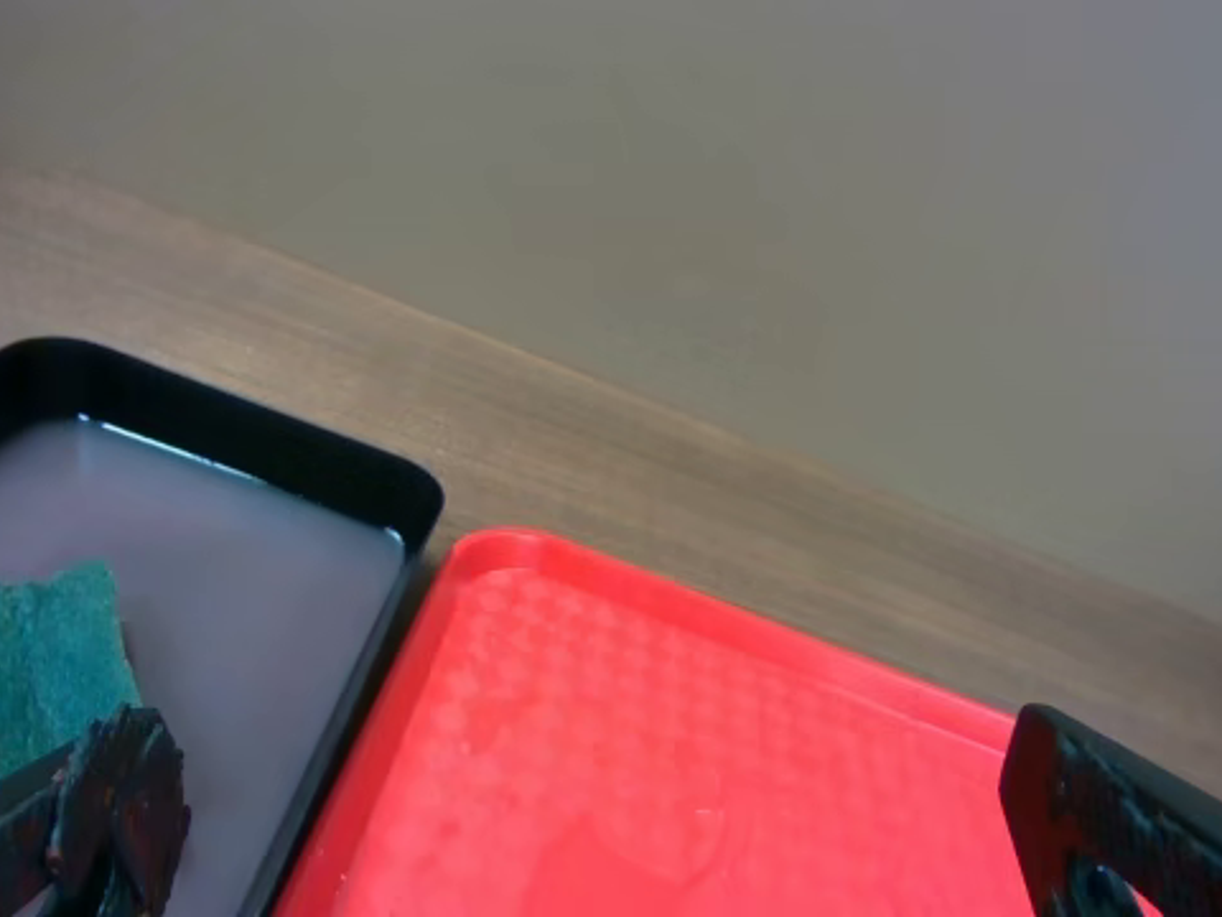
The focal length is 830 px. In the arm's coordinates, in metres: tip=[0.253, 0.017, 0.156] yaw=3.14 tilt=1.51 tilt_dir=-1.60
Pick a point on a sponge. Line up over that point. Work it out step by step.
Sponge: at (19, 666)
Where the gripper would land: below the image
Gap right in the image ≈ -0.117 m
Gap up in the image ≈ 0.102 m
Image right, in the arm's axes = (cos(yaw), sin(yaw)) = (cos(3.14), sin(3.14)) = (-1.000, 0.002)
Image up, in the arm's axes = (-sin(yaw), cos(yaw)) = (-0.002, -1.000)
Move = gap right × image right + gap up × image up = -0.117 × (-1.000, 0.002) + 0.102 × (-0.002, -1.000) = (0.117, -0.102) m
Goal = tip + move = (0.253, 0.017) + (0.117, -0.102) = (0.370, -0.085) m
Length of the move = √(0.117² + (-0.102)²) = 0.155 m
Lined up already (within 0.02 m)? 0.155 ≥ 0.02, so no
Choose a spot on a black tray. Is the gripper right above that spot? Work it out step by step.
Black tray: at (64, 457)
Where the gripper would land: below the image
Gap right in the image ≈ -0.169 m
Gap up in the image ≈ 0.225 m
Image right, in the arm's axes = (cos(yaw), sin(yaw)) = (cos(3.14), sin(3.14)) = (-1.000, 0.002)
Image up, in the arm's axes = (-sin(yaw), cos(yaw)) = (-0.002, -1.000)
Move = gap right × image right + gap up × image up = -0.169 × (-1.000, 0.002) + 0.225 × (-0.002, -1.000) = (0.169, -0.225) m
Goal = tip + move = (0.253, 0.017) + (0.169, -0.225) = (0.422, -0.208) m
Length of the move = √(0.169² + (-0.225)²) = 0.281 m
Lined up (within 0.02 m)? 0.281 ≥ 0.02, so no
